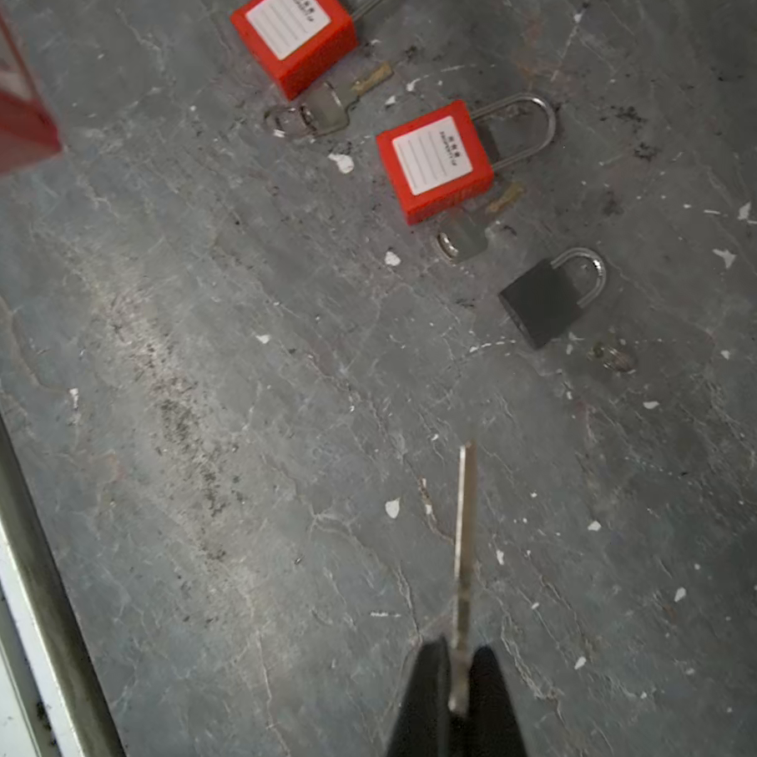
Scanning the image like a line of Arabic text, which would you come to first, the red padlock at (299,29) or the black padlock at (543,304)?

the black padlock

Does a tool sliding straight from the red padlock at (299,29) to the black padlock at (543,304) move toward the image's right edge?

yes

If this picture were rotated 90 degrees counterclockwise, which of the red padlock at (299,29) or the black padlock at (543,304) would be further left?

the red padlock

